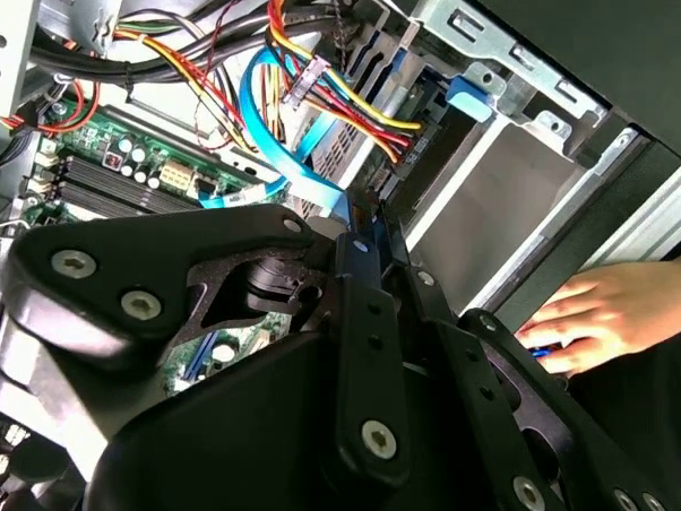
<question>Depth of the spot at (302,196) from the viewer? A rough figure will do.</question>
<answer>Estimated at 16 cm.</answer>
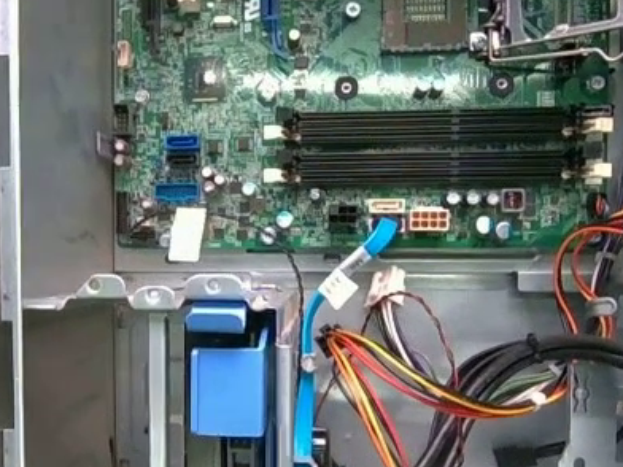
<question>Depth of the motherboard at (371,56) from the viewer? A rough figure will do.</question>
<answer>Estimated at 33 cm.</answer>
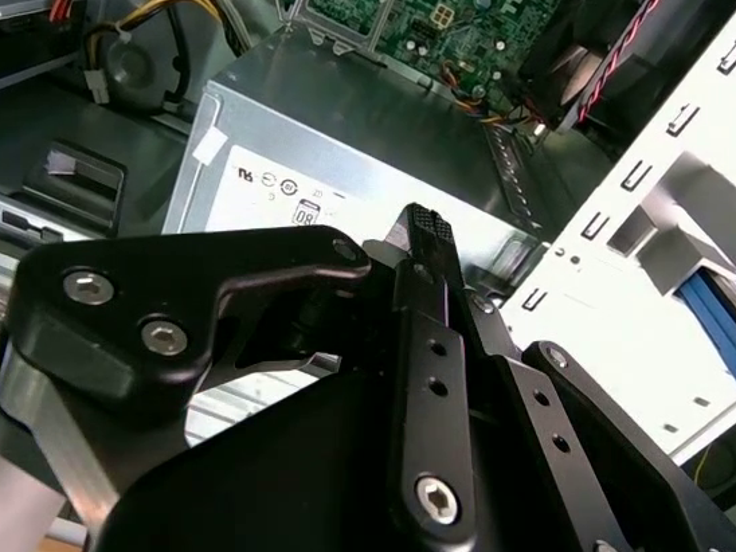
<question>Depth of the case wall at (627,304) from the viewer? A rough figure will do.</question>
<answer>Estimated at 42 cm.</answer>
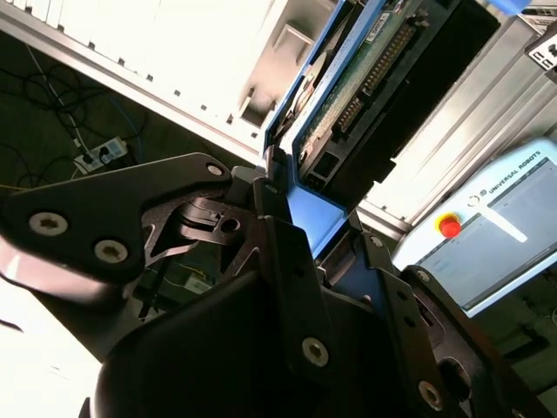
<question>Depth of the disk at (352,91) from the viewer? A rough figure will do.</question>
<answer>Estimated at 12 cm.</answer>
